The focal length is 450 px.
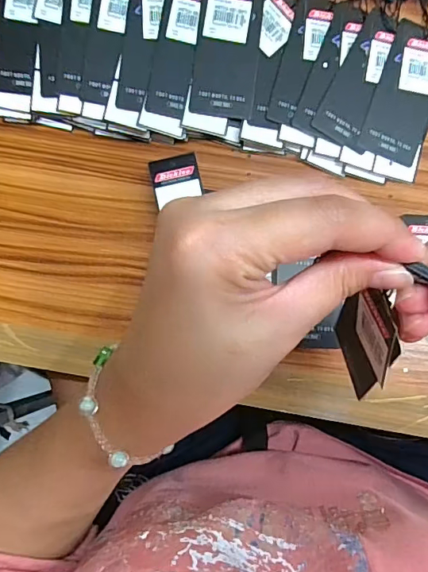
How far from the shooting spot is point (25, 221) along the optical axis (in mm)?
388

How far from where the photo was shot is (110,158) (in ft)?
1.27

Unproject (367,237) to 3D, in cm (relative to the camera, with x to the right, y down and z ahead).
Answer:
(4.6, -1.5, 13.5)

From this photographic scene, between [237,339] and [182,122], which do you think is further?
[182,122]

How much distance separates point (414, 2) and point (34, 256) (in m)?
0.38

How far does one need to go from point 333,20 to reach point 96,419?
0.35 m

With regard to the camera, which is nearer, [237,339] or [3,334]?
[237,339]

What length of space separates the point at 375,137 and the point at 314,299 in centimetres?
26.1

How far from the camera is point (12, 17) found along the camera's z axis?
37.8cm

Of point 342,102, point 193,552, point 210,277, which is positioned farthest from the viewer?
point 342,102

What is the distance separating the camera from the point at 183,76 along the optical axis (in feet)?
1.20

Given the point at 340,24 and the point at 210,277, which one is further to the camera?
the point at 340,24

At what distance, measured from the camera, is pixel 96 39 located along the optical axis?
1.222 feet

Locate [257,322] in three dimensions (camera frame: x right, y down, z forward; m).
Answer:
(0.014, 0.012, 0.147)

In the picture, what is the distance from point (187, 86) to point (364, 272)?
0.27 m

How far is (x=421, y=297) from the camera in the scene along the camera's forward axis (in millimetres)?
155

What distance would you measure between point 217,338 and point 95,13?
33.9cm

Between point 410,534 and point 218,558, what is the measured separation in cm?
10.5

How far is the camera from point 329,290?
0.15 metres

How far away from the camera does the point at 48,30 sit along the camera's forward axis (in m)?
0.38

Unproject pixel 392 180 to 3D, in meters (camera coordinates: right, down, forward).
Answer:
(0.146, -0.085, 0.366)

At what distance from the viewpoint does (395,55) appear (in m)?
0.36

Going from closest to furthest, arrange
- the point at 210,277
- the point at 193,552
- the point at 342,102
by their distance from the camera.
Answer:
the point at 210,277 → the point at 193,552 → the point at 342,102
